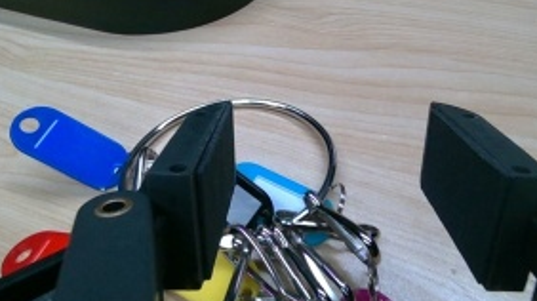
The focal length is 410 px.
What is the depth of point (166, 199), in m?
0.073
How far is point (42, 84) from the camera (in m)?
0.217
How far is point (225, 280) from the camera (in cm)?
13.6
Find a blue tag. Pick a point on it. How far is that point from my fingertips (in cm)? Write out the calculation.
Where the fingertips would meet: pixel (328, 151), depth ≈ 11.2 cm
Blue tag: pixel (52, 136), depth ≈ 16.1 cm
Forward = object depth - fingertip depth = 16.1 - 11.2 = 4.9 cm
Right of the fingertips ≈ -10.4 cm
Down from the fingertips ≈ -0.2 cm
Straight-line distance = sqrt(forward^2 + right^2 + down^2) = sqrt(4.9^2 + (-10.4)^2 + (-0.2)^2) = 11.5 cm
